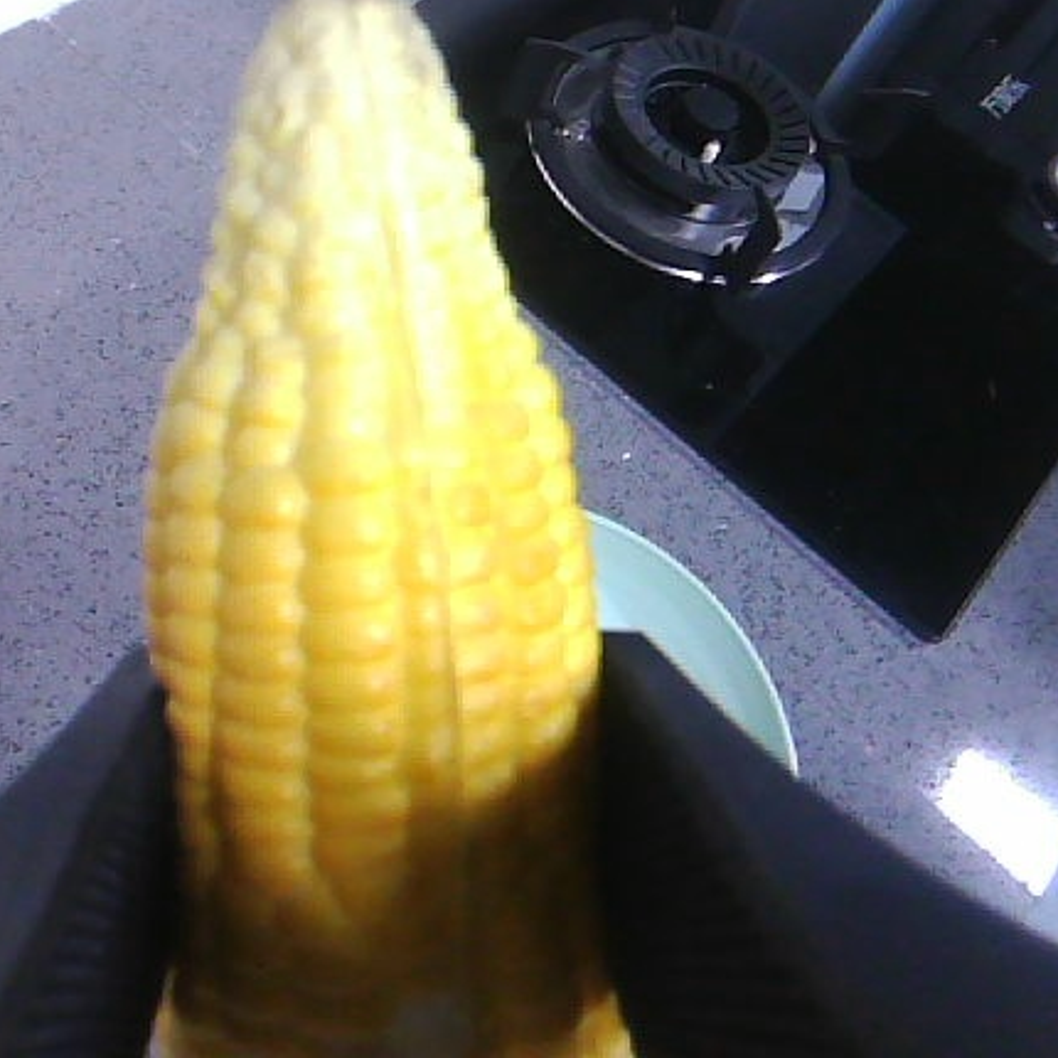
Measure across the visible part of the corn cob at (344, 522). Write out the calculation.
Real span ≈ 3.9 cm
Opposite edges: (146, 528), (584, 516)
Apparent span = √((584 - 146)² + (528 - 516)²) = 438 px
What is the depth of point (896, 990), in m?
0.065
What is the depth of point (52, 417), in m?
0.497
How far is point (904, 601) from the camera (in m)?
0.533
